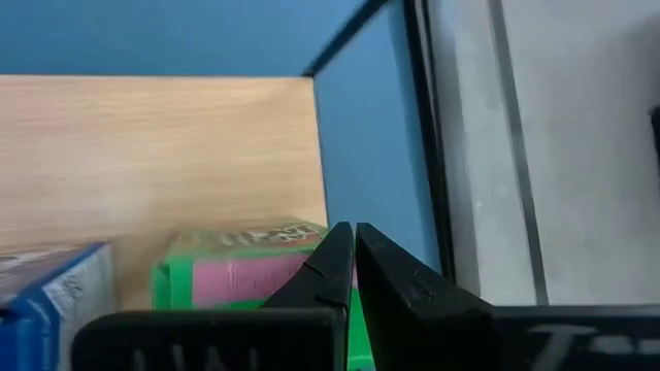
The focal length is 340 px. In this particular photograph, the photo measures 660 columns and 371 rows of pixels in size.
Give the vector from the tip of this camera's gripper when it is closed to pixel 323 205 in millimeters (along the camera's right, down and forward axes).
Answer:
(-14, -5, 122)

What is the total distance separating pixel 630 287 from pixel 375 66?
2.199 m

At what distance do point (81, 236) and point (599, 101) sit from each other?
7.227 ft

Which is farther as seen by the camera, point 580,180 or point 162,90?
point 580,180

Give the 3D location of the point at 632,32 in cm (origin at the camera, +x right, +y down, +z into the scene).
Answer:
(165.7, -83.3, 182.0)

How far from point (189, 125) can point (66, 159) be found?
6.6cm

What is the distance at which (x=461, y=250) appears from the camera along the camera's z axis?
11.93 inches

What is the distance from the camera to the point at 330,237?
9.2 cm

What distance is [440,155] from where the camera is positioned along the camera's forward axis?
0.299m

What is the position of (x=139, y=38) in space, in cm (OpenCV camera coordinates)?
(-13.0, -10.2, 23.1)

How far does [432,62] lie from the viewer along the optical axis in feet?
0.992

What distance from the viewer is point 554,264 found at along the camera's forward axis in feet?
5.131

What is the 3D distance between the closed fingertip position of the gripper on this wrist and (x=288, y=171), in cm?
12.4

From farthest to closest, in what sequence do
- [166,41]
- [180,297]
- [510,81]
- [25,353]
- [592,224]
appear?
[592,224], [510,81], [166,41], [180,297], [25,353]

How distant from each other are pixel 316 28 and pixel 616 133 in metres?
2.112

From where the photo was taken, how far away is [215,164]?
209mm

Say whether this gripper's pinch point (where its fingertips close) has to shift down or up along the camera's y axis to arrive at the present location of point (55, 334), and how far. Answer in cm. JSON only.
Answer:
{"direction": "down", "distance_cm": 2.8}

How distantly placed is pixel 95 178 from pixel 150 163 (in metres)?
0.029

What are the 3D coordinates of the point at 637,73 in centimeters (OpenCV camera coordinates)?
(168.6, -60.9, 181.9)

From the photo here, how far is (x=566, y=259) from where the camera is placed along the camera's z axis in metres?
1.591

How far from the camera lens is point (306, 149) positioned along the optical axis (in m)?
0.230

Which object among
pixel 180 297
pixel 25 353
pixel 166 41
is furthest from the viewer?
pixel 166 41

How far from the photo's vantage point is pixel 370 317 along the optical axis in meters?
0.086

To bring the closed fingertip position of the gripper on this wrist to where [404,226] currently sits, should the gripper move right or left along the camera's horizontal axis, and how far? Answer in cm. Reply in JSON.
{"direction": "right", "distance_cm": 5.7}

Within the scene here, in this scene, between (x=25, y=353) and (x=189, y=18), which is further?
(x=189, y=18)

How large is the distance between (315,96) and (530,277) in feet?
5.357
